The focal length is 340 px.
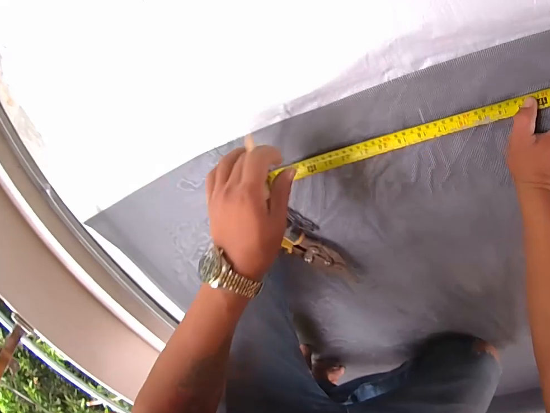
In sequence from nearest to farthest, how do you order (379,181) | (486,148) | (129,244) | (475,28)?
(475,28), (486,148), (379,181), (129,244)

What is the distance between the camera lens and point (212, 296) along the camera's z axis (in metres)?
0.36

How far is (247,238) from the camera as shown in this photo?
1.142 ft

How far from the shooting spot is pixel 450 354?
0.59 metres

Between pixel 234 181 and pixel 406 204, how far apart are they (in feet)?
0.81

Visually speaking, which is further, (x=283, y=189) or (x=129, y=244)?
(x=129, y=244)

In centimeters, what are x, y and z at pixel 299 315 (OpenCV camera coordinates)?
(4.3, 22.4, 68.2)

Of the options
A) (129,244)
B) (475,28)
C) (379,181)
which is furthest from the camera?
(129,244)

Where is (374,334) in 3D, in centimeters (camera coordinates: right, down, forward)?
(22.4, 30.9, 75.5)

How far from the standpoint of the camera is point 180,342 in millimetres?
341

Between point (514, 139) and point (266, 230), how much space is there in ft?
0.96

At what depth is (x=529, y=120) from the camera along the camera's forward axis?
0.929 feet

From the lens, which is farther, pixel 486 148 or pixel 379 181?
pixel 379 181

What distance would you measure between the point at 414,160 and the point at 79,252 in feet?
2.88

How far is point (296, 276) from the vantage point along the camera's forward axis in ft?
2.21

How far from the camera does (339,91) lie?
376 mm

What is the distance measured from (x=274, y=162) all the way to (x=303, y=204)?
0.15m

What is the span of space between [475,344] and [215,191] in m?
0.59

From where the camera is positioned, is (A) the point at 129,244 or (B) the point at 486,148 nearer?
(B) the point at 486,148

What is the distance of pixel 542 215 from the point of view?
285 mm

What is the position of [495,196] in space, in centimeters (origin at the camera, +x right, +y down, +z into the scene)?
(29.0, -1.1, 38.9)

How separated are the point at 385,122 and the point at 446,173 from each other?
4.16 inches

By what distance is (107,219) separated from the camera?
74.7 cm
